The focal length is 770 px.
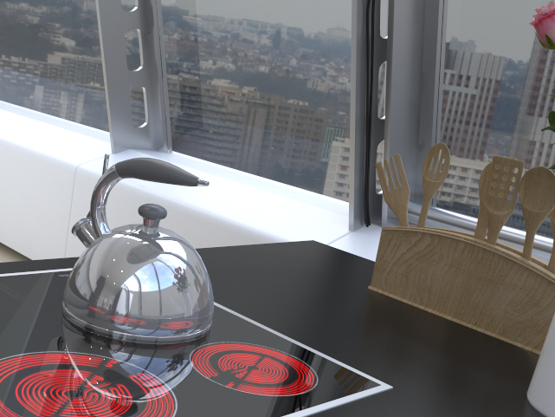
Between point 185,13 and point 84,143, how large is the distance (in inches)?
36.8

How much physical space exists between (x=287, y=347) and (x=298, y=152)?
7.79 ft

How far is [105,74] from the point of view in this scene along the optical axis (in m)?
3.74

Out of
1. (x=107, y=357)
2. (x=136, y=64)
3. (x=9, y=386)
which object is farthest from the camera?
(x=136, y=64)

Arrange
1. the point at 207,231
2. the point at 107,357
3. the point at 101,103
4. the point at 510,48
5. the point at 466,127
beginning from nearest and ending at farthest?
the point at 107,357, the point at 510,48, the point at 466,127, the point at 207,231, the point at 101,103

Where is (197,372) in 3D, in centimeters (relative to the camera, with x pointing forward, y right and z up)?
(95, -10, -20)

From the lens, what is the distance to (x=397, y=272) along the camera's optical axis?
1472mm

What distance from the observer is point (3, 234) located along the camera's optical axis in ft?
13.9

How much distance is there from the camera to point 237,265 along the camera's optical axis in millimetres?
1500

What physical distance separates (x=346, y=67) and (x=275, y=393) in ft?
7.64

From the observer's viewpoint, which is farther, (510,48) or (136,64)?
(136,64)

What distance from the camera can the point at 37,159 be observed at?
399 centimetres

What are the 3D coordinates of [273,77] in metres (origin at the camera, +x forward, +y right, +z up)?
(3.40, -0.02, 0.58)

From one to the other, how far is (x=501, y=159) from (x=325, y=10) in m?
1.90

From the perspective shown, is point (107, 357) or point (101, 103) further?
point (101, 103)

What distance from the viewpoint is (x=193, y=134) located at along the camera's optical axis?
12.8ft

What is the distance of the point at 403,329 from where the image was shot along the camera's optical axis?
1.28 meters

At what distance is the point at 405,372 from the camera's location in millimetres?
1088

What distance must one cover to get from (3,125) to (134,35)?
1.10m

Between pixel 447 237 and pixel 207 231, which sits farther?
pixel 207 231

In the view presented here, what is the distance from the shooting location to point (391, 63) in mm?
2694

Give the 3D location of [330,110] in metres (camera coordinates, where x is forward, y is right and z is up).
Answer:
(3.23, 0.22, 0.41)

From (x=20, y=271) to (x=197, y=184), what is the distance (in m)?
0.37
